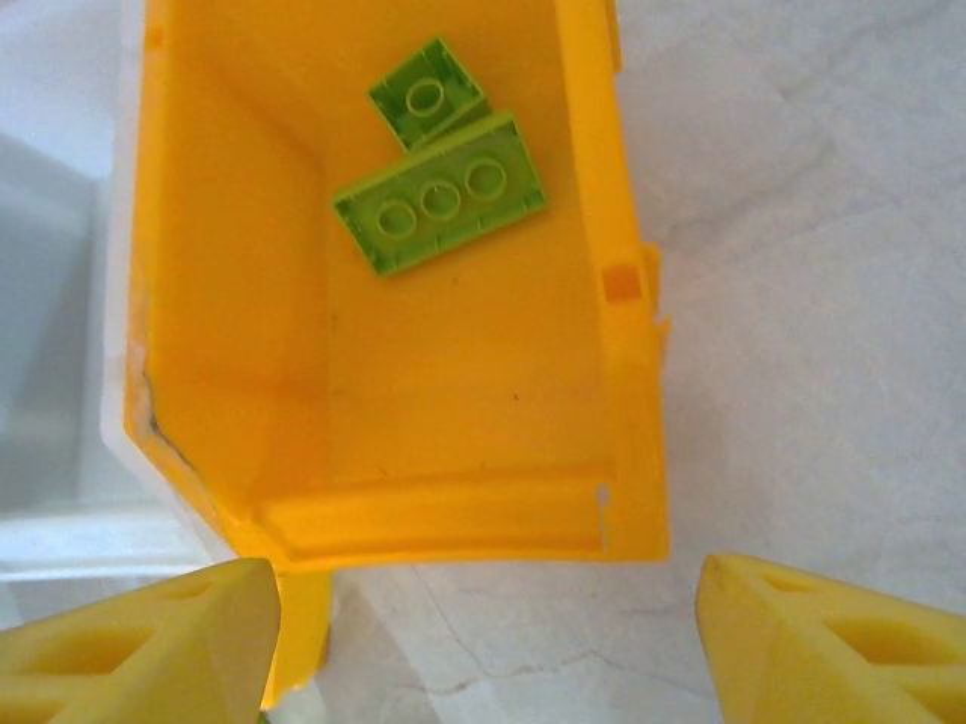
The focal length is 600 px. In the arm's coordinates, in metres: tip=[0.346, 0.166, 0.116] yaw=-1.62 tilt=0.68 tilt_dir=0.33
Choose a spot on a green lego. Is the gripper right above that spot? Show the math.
Green lego: pixel (471, 184)
Going straight down, the gripper lands at: (554, 539)
Error right in the image: about -0.026 m
Error up in the image: about 0.107 m
Image right, in the arm's axes = (cos(yaw), sin(yaw)) = (cos(-1.62), sin(-1.62)) = (-0.049, -0.999)
Image up, in the arm's axes = (-sin(yaw), cos(yaw)) = (0.999, -0.049)
Move = error right * image right + error up * image up = -0.026 * (-0.049, -0.999) + 0.107 * (0.999, -0.049) = (0.108, 0.021) m
Target = tip + move = (0.346, 0.166) + (0.108, 0.021) = (0.454, 0.187) m
Length of the move = sqrt(0.108^2 + 0.021^2) = 0.110 m
Lined up (within 0.02 m)? 0.110 >= 0.02, so no
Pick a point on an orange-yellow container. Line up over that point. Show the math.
Orange-yellow container: pixel (458, 408)
Going straight down, the gripper lands at: (554, 539)
Error right in the image: about -0.038 m
Error up in the image: about 0.037 m
Image right, in the arm's axes = (cos(yaw), sin(yaw)) = (cos(-1.62), sin(-1.62)) = (-0.049, -0.999)
Image up, in the arm's axes = (-sin(yaw), cos(yaw)) = (0.999, -0.049)
Move = error right * image right + error up * image up = -0.038 * (-0.049, -0.999) + 0.037 * (0.999, -0.049) = (0.039, 0.036) m
Target = tip + move = (0.346, 0.166) + (0.039, 0.036) = (0.385, 0.202) m
Length of the move = sqrt(0.039^2 + 0.036^2) = 0.053 m
Lined up already (within 0.02 m)? 0.053 >= 0.02, so no
